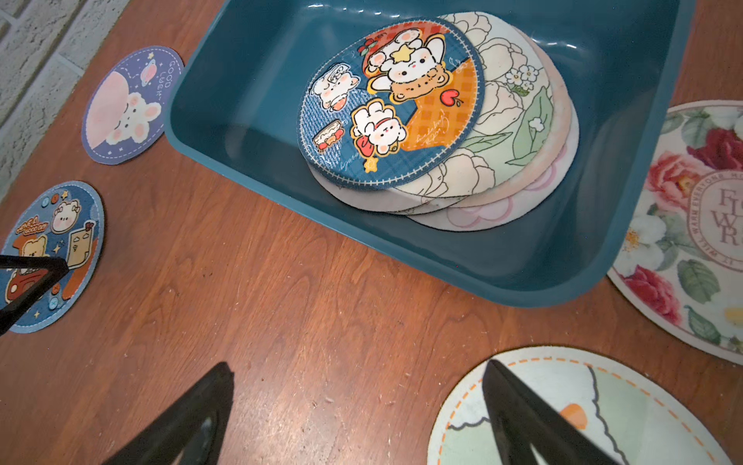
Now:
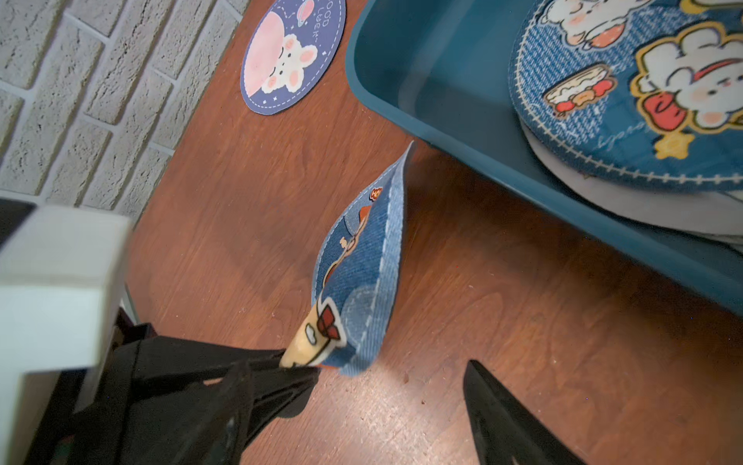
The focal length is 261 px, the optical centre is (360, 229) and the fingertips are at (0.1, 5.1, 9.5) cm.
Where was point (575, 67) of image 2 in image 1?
[327, 122]
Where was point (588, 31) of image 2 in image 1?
[331, 100]
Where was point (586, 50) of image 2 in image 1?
[331, 112]
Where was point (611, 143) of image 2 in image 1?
[346, 166]
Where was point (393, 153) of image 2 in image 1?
[229, 187]
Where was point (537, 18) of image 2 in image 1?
[309, 91]
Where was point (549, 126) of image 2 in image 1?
[316, 158]
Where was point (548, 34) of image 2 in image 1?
[314, 101]
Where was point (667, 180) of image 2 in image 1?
[371, 184]
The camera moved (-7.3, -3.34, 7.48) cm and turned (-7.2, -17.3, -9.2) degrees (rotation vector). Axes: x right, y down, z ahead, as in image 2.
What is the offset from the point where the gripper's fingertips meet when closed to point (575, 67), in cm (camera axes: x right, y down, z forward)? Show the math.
Match in image 1: (327, 122)
Lens distortion: small
With the camera's turn undone = (327, 122) rotated by (7.2, 17.3, 9.2) degrees = (429, 81)
Shift in x = 429 - 575 = -146 px
Pixels from centre = 429 - 360 = 69 px
Depth = (focal length * move right - pixels from centre * move ahead) / shift = (261 * (-7.3) - 69 * 7.48) / (-146) = (-1905.3 - 516.12) / (-146) = -2421.42 / (-146) = 16.6 cm
Right of the camera ~ 13.8 cm
Down from the camera ~ -9.6 cm
Offset = (right, down, depth) - fingertips = (13.8, -9.6, 16.6) - (0.1, 5.1, 9.5) = (13.7, -14.7, 7.1) cm
Would closing now pinch that exact spot? no
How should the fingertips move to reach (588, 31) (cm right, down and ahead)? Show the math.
Match in image 1: (331, 100)
Lens distortion: small
With the camera's turn undone = (331, 100) rotated by (7.2, 17.3, 9.2) degrees = (437, 55)
Shift in x = 437 - 588 = -151 px
Pixels from centre = 437 - 360 = 77 px
Depth = (focal length * move right - pixels from centre * move ahead) / shift = (261 * (-7.3) - 77 * 7.48) / (-151) = (-1905.3 - 575.96) / (-151) = -2481.26 / (-151) = 16.4 cm
Right of the camera ~ 14.4 cm
Down from the camera ~ -11.6 cm
Offset = (right, down, depth) - fingertips = (14.4, -11.6, 16.4) - (0.1, 5.1, 9.5) = (14.3, -16.7, 6.9) cm
Would closing now pinch that exact spot? no
